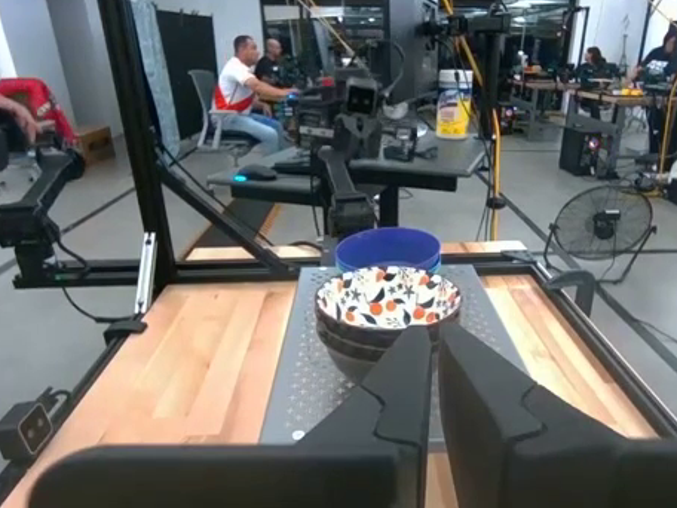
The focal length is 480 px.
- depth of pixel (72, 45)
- 5472 mm
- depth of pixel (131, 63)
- 809 mm
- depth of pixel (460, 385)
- 79 mm
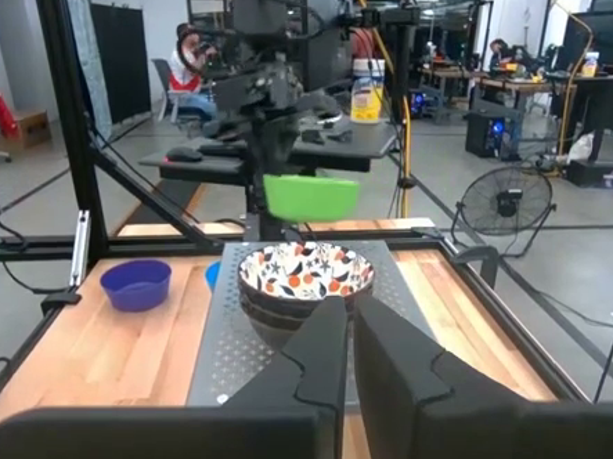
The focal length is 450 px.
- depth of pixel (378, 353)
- 78 mm
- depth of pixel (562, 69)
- 4613 mm
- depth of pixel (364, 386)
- 88 mm
